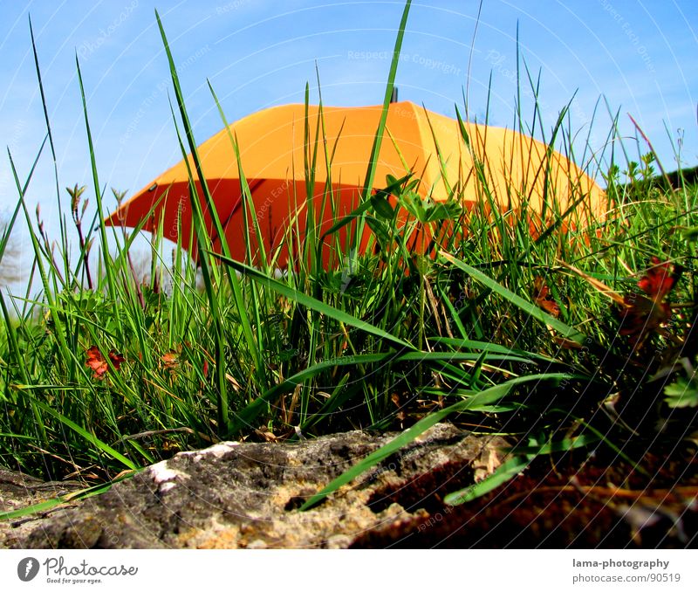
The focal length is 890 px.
the orange umbrella at (x=347, y=171) major axis length: 0.92 meters
the orange umbrella at (x=347, y=171) depth (from camera): 1.78 meters
